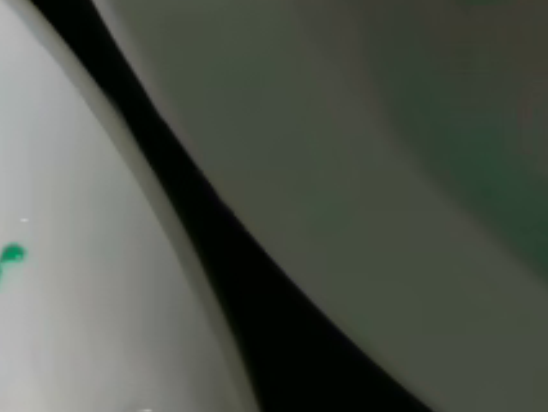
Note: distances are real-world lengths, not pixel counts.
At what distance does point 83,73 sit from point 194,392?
0.121ft

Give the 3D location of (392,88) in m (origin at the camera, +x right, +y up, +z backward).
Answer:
(0.011, 0.011, -0.080)

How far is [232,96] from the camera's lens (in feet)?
0.27

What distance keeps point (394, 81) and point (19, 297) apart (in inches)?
1.97

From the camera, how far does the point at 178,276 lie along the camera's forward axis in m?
0.09

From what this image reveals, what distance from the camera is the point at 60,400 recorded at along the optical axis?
98 millimetres

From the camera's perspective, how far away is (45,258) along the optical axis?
0.315 ft

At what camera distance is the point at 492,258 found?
7.8 centimetres

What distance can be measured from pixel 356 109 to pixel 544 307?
0.03m

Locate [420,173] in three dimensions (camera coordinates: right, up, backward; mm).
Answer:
(14, 3, -79)

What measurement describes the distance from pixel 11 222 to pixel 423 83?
0.05m

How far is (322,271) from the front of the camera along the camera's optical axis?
3.22 inches

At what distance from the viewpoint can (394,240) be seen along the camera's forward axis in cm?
8.0

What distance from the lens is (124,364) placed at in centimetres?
9.5

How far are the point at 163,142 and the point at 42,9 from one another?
0.77 inches

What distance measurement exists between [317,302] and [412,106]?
21 millimetres

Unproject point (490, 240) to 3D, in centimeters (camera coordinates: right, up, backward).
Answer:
(2.0, -0.3, -7.8)

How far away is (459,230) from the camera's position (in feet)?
0.26
